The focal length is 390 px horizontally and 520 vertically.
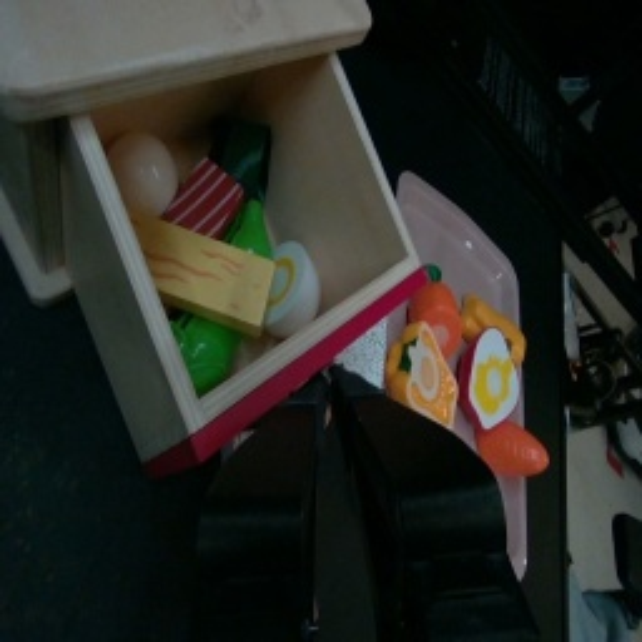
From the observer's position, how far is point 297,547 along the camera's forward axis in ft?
0.229

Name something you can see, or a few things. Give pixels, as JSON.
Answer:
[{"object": "drawer", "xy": [201, 204]}]
